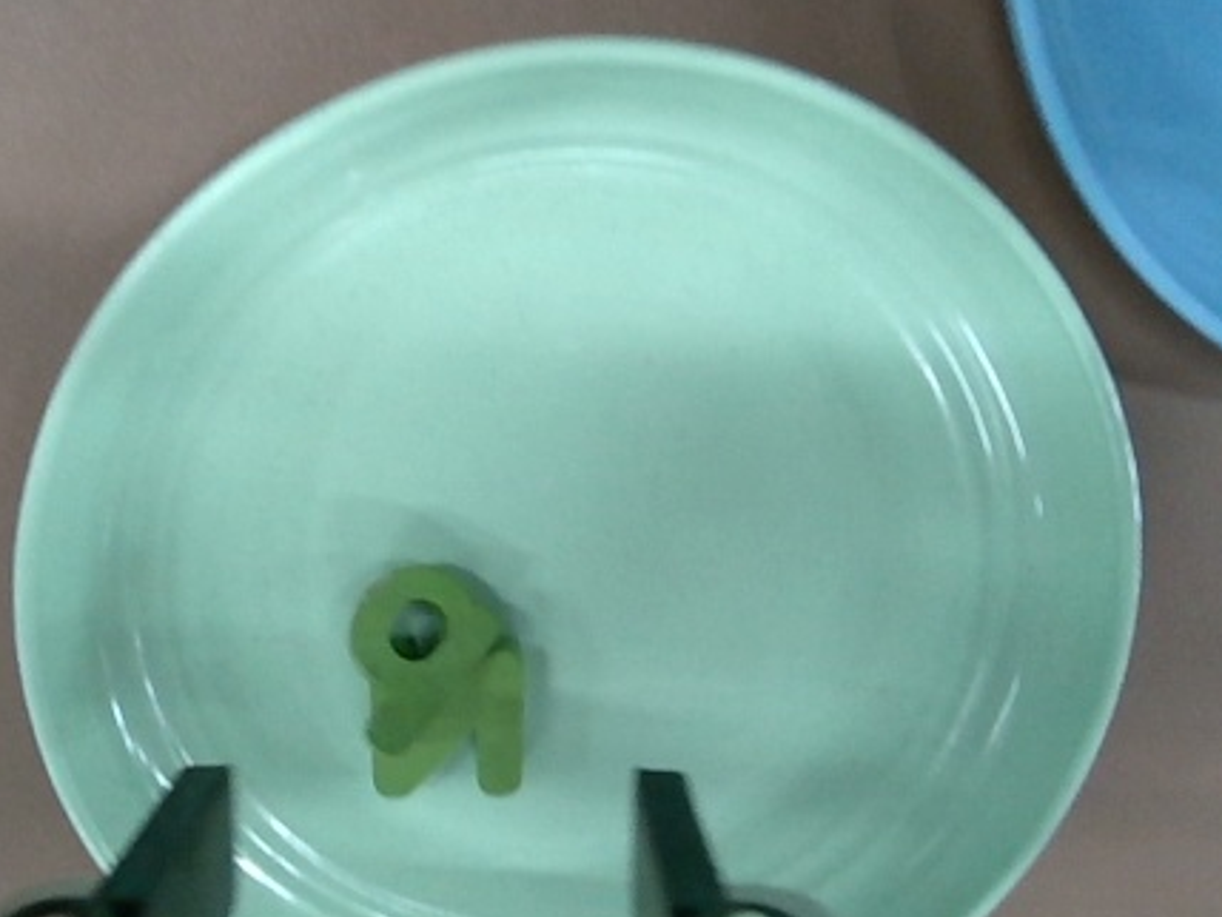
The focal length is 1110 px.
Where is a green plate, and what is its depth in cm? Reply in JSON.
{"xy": [633, 331], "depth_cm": 20.3}
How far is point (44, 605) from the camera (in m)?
0.19
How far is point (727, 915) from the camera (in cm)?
11.7
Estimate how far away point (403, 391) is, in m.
0.20
